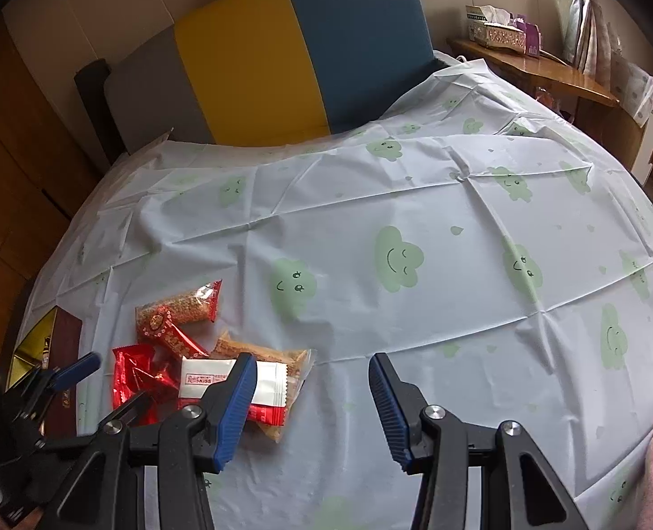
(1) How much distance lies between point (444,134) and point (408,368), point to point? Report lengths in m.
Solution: roughly 0.491 meters
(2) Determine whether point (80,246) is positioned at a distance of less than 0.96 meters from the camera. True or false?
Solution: True.
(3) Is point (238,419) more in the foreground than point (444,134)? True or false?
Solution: True.
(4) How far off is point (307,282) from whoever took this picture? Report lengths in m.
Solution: It's about 0.244 meters away.
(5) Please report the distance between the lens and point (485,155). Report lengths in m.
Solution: Estimated at 0.296 meters.
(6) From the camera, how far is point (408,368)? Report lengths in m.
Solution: 0.183 meters or so.
